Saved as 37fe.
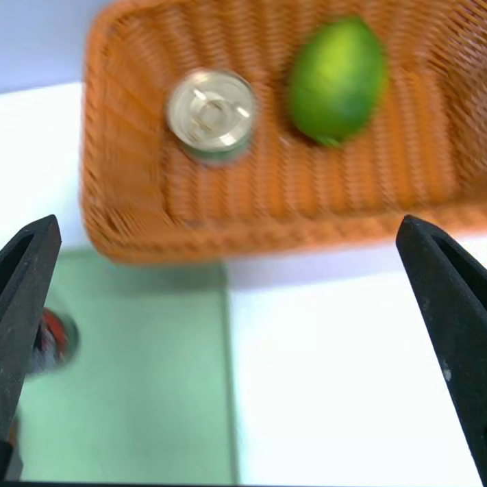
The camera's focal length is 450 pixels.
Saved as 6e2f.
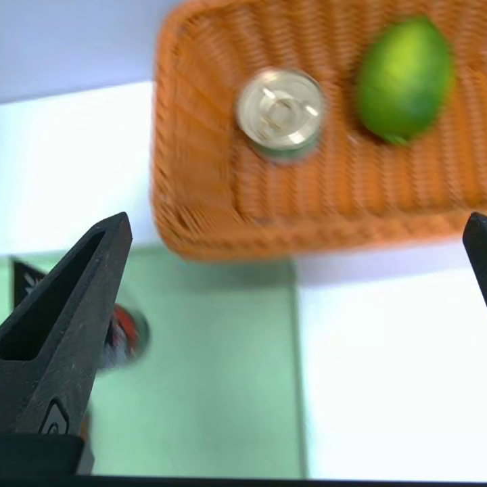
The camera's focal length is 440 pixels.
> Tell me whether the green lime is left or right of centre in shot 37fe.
Right.
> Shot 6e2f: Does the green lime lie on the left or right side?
Right.
